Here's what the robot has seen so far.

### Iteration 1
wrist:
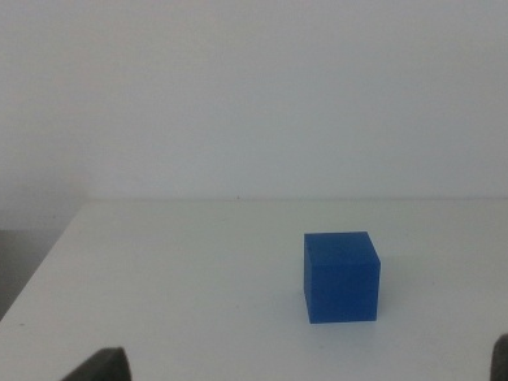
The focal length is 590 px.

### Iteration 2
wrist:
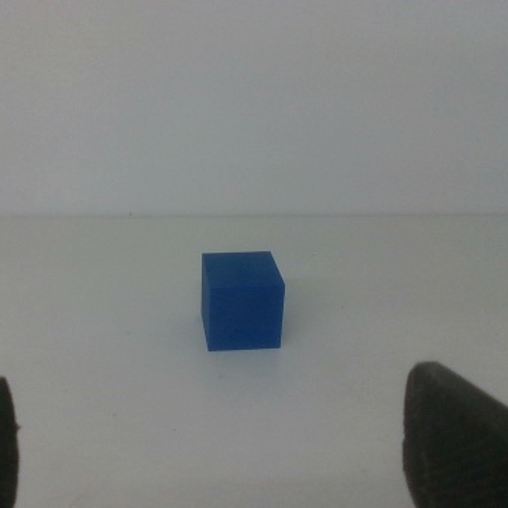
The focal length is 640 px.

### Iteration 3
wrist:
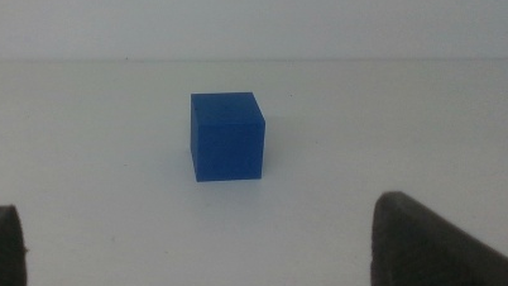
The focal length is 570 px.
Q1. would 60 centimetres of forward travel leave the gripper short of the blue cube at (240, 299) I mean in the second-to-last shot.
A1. No


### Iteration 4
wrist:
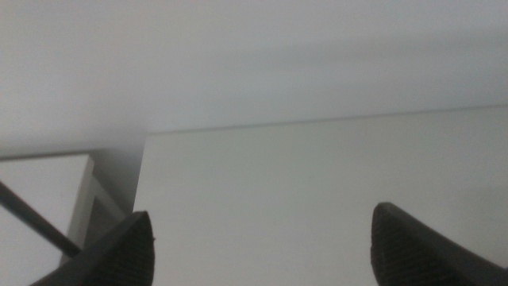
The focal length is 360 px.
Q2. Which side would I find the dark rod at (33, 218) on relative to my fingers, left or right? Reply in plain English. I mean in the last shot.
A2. Left for the dark rod at (33, 218).

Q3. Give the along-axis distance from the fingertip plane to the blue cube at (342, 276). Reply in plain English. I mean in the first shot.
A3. Roughly 27.5 centimetres.

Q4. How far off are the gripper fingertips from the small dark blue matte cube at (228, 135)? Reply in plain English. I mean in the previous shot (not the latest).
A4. Close to 29.8 centimetres.

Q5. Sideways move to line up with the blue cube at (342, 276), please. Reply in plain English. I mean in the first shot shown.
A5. Best guess: 2.8 centimetres right.

